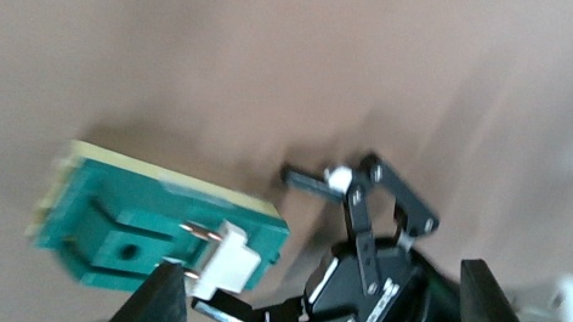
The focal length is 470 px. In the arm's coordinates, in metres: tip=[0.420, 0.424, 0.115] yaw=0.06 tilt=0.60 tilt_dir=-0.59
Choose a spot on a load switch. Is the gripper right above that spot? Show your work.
Load switch: pixel (146, 231)
Spot straight below the gripper: (230, 126)
Offset right in the picture ≈ -0.052 m
Offset up in the picture ≈ -0.017 m
Picture right, in the arm's axes = (cos(yaw), sin(yaw)) = (cos(0.06), sin(0.06)) = (0.998, 0.060)
Picture up, in the arm's axes = (-sin(yaw), cos(yaw)) = (-0.060, 0.998)
Move = offset right × picture right + offset up × picture up = -0.052 × (0.998, 0.060) + (-0.017) × (-0.060, 0.998) = (-0.051, -0.020) m
Target = tip + move = (0.420, 0.424) + (-0.051, -0.020) = (0.369, 0.404) m
Length of the move = √((-0.051)² + (-0.020)²) = 0.055 m
Lined up (within 0.02 m)? 0.055 ≥ 0.02, so no
